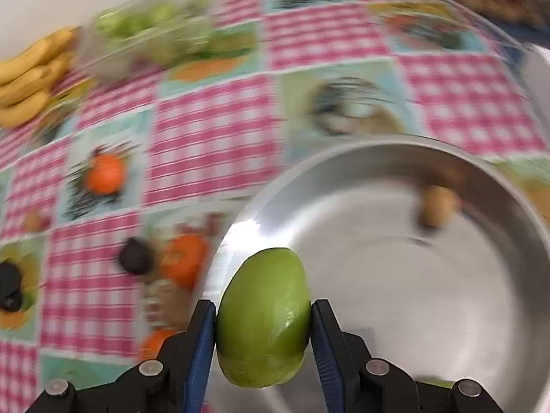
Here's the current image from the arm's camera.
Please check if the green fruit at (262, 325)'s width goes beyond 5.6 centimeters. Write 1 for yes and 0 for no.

0

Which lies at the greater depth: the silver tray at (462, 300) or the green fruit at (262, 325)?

the silver tray

